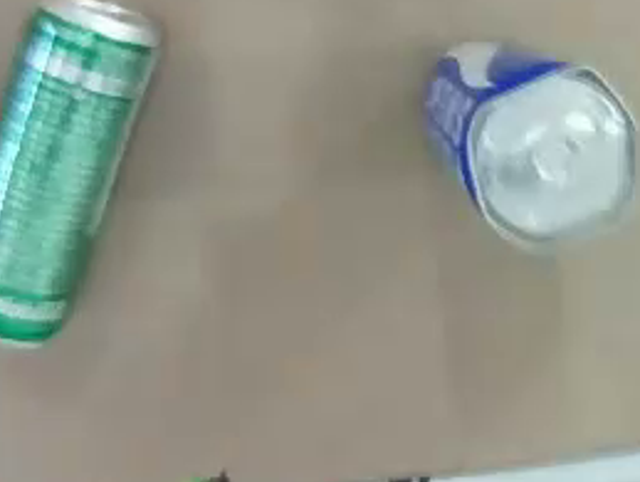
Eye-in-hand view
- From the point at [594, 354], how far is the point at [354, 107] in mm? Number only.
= 162
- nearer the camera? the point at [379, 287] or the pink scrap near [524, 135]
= pink scrap not visible
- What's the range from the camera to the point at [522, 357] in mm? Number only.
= 404
